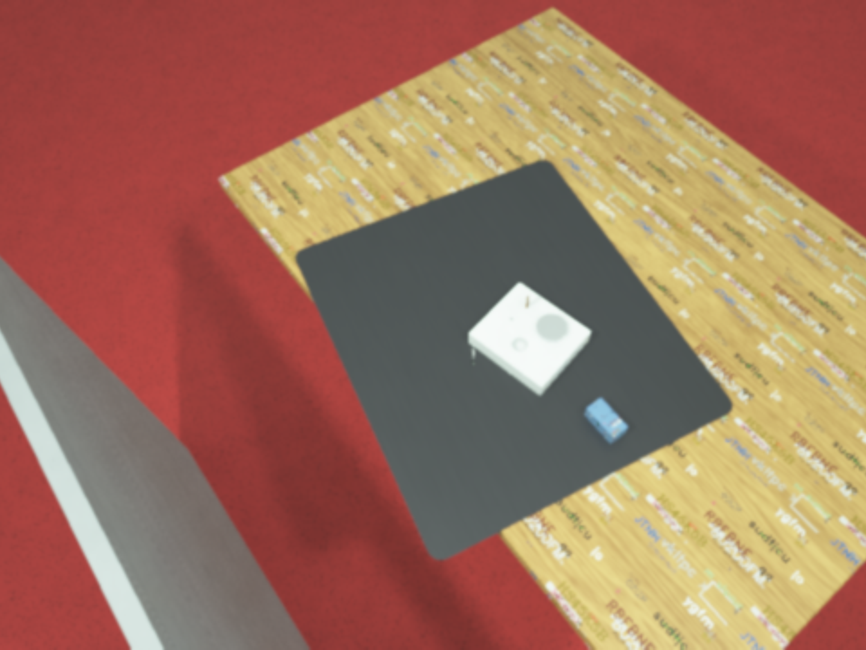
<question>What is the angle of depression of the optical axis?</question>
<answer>59 degrees.</answer>
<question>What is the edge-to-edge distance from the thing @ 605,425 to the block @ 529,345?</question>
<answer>2.4in.</answer>
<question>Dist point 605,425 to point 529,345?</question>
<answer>5.7in.</answer>
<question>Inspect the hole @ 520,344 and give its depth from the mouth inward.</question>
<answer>0.5in.</answer>
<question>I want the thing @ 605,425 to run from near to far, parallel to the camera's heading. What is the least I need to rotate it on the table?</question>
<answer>31 degrees.</answer>
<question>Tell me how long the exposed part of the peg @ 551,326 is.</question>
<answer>0.3in.</answer>
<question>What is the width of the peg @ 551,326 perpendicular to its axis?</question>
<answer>1.7in.</answer>
